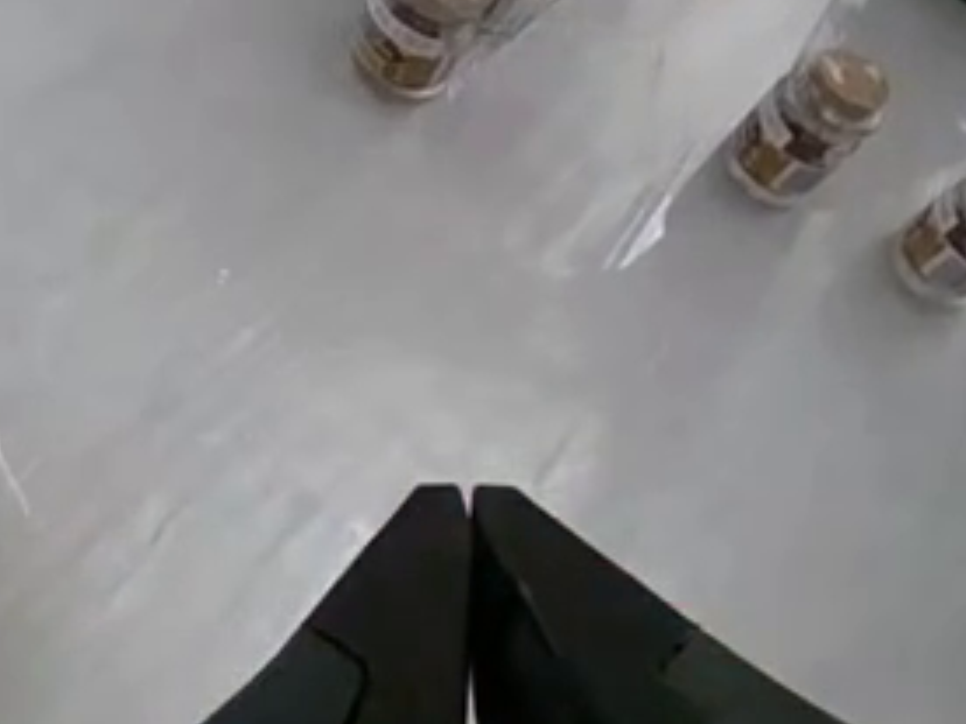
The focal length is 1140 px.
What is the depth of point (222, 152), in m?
0.400
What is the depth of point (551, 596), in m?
0.080
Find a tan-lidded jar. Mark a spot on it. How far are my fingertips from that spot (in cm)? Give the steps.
Where the fingertips would meet: pixel (477, 543), depth ≈ 11.0 cm
Tan-lidded jar: pixel (820, 110), depth ≈ 43.6 cm
Forward = object depth - fingertip depth = 43.6 - 11.0 = 32.6 cm
Right of the fingertips ≈ 16.3 cm
Down from the fingertips ≈ -11.0 cm
Distance = √(forward² + right² + down²) = √(32.6² + 16.3² + (-11.0)²) = 38.1 cm
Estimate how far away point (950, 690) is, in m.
0.383
